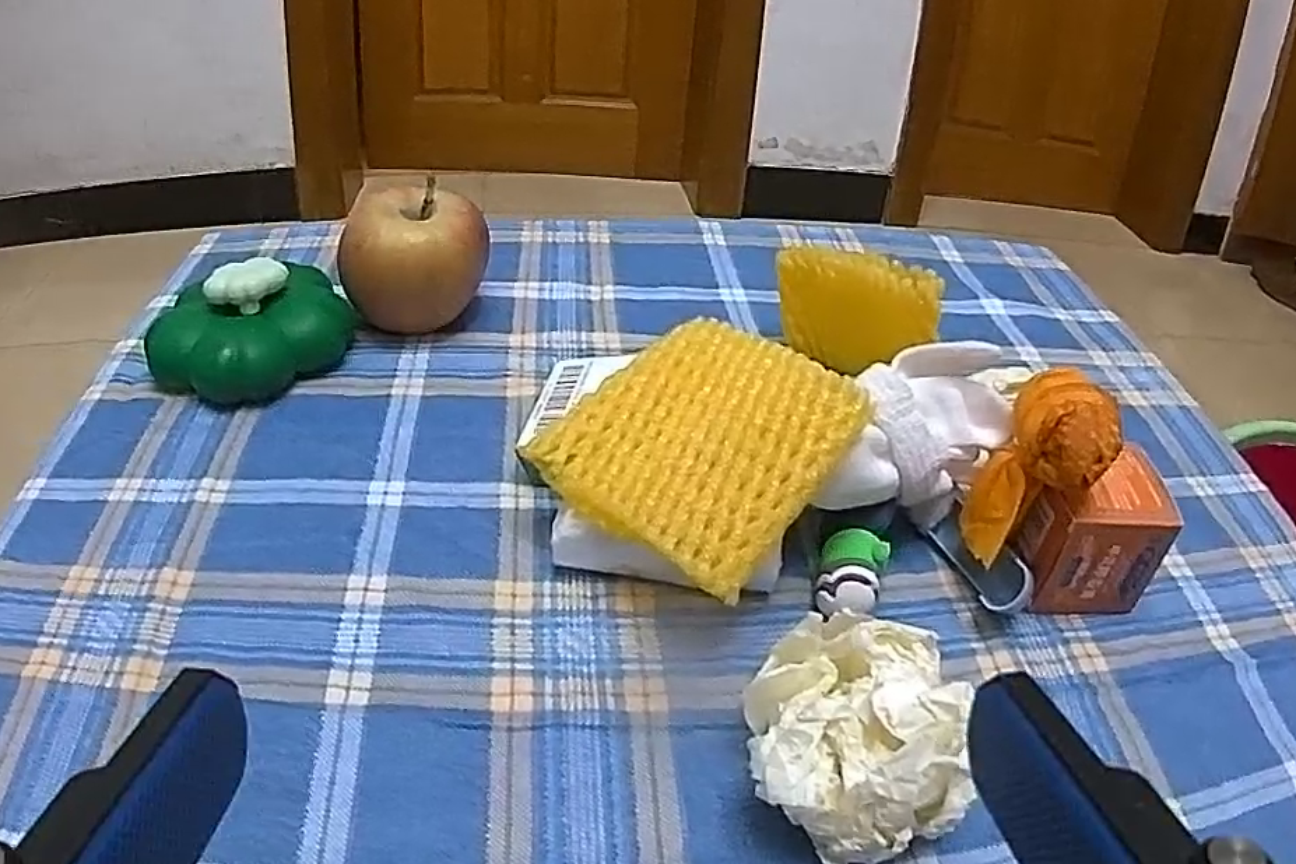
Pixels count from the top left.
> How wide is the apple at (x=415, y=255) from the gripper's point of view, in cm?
6.7 cm.
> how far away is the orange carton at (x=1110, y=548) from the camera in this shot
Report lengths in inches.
9.7 in.
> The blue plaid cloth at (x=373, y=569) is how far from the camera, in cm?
27.0 cm.
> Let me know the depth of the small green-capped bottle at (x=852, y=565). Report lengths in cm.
25.8 cm.
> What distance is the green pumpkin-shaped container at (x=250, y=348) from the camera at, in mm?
331 mm.
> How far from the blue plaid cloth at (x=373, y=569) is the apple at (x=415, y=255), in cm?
14.8 cm.
